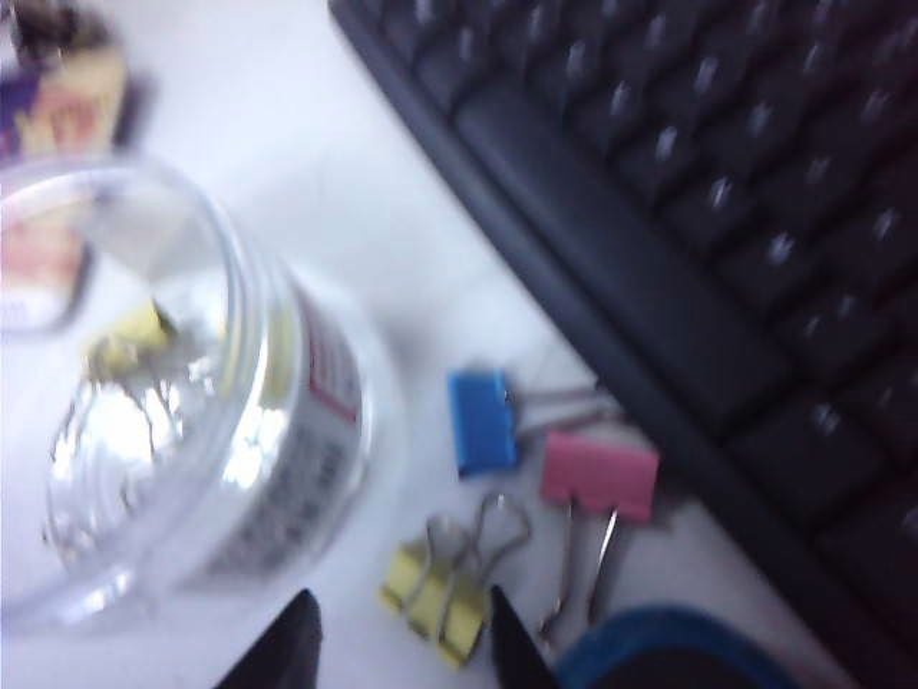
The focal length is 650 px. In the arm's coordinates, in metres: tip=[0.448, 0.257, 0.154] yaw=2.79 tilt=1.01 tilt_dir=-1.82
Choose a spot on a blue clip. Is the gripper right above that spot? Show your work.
Blue clip: at (479, 394)
Where the gripper would land: (465, 617)
Gap right in the picture: about 0.003 m
Gap up in the picture: about 0.051 m
Picture right, in the arm's axes = (cos(yaw), sin(yaw)) = (cos(2.79), sin(2.79)) = (-0.939, 0.344)
Picture up, in the arm's axes = (-sin(yaw), cos(yaw)) = (-0.344, -0.939)
Move = gap right * picture right + gap up * picture up = 0.003 * (-0.939, 0.344) + 0.051 * (-0.344, -0.939) = (-0.020, -0.047) m
New position = tip + move = (0.448, 0.257) + (-0.020, -0.047) = (0.428, 0.210) m
Distance to move = sqrt((-0.020)^2 + (-0.047)^2) = 0.051 m
Lined up (within 0.02 m)? 0.051 >= 0.02, so no
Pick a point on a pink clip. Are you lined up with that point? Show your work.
Pink clip: at (607, 477)
Where the gripper would land: (465, 617)
Gap right in the picture: about 0.032 m
Gap up in the picture: about 0.030 m
Picture right, in the arm's axes = (cos(yaw), sin(yaw)) = (cos(2.79), sin(2.79)) = (-0.939, 0.344)
Picture up, in the arm's axes = (-sin(yaw), cos(yaw)) = (-0.344, -0.939)
Move = gap right * picture right + gap up * picture up = 0.032 * (-0.939, 0.344) + 0.030 * (-0.344, -0.939) = (-0.040, -0.017) m
New position = tip + move = (0.448, 0.257) + (-0.040, -0.017) = (0.408, 0.240) m
Distance to move = sqrt((-0.040)^2 + (-0.017)^2) = 0.043 m
Lined up (within 0.02 m)? 0.043 >= 0.02, so no
